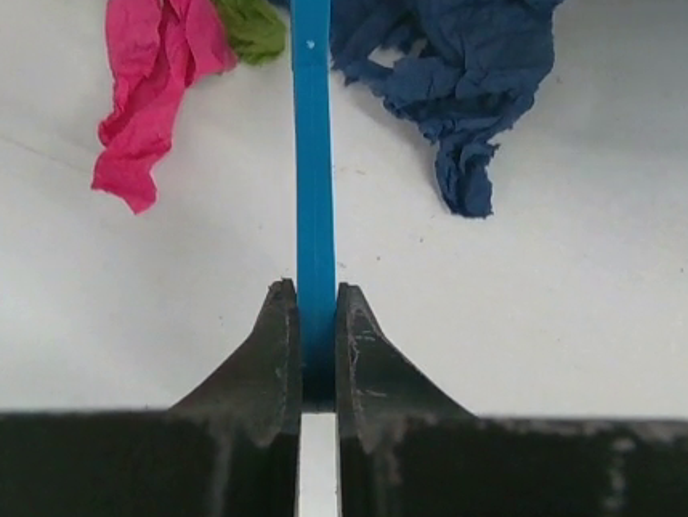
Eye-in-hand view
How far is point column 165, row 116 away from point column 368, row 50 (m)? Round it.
Roughly 0.08 m

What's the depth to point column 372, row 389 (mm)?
Roughly 89 mm

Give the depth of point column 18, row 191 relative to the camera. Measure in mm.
Roughly 277 mm

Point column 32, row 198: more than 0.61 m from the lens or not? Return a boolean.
False

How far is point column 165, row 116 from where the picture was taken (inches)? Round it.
Roughly 10 in

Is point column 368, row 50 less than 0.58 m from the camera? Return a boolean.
True

